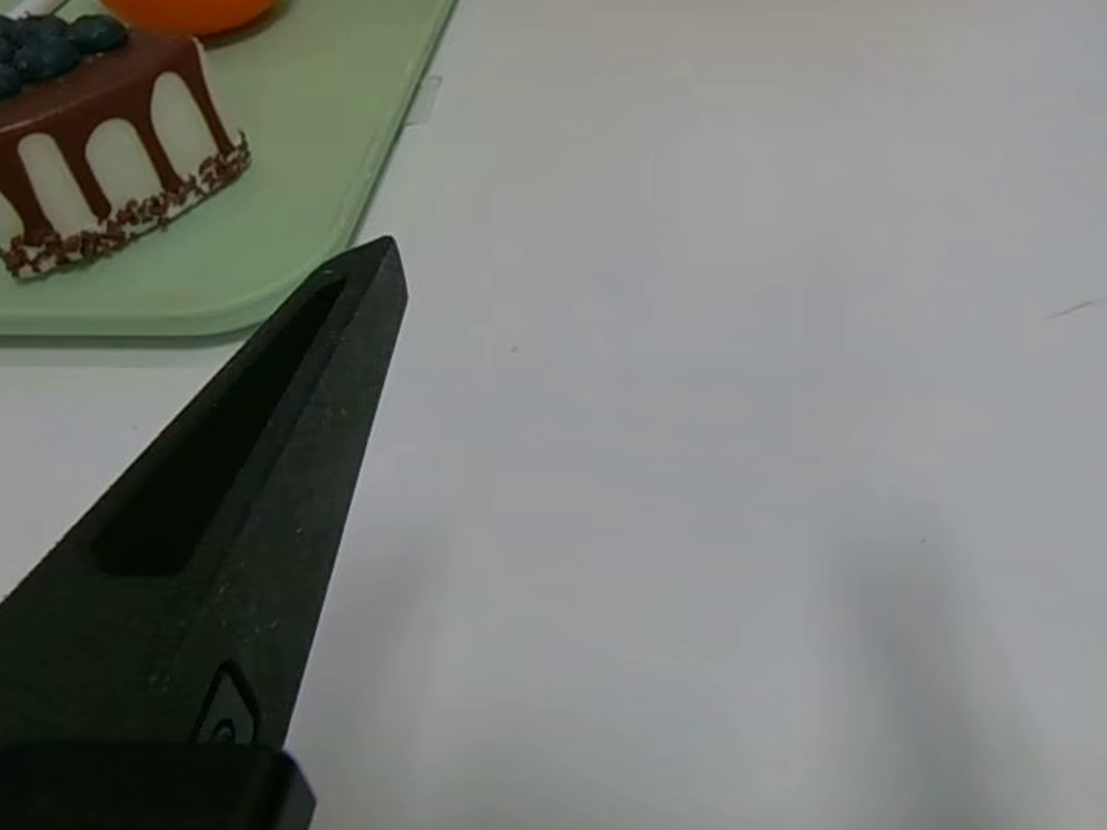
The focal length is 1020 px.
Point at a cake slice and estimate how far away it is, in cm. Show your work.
Location: (94, 137)
Endpoints: (42, 18), (139, 235)
Apparent size = √((139 − 42)² + (235 − 18)²) = 238 px
Physical size ≈ 6.4 cm
Distance = focal length × physical size / apparent size = 1020 × 6.4 / 238 = 27.4 cm
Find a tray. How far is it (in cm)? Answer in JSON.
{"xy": [314, 70], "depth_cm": 35.9}
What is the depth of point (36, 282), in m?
0.274
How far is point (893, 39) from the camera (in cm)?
37.6
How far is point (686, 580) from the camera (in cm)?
20.1
